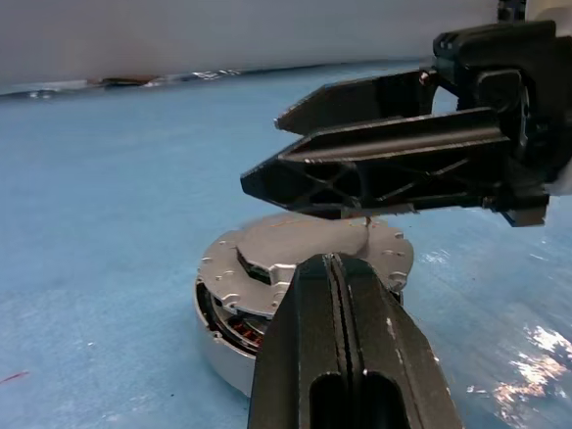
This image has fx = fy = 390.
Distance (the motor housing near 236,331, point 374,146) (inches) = 4
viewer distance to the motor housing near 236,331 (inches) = 6
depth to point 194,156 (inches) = 14
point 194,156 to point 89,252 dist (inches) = 6
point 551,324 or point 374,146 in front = point 374,146
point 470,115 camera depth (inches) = 4
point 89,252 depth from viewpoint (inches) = 9
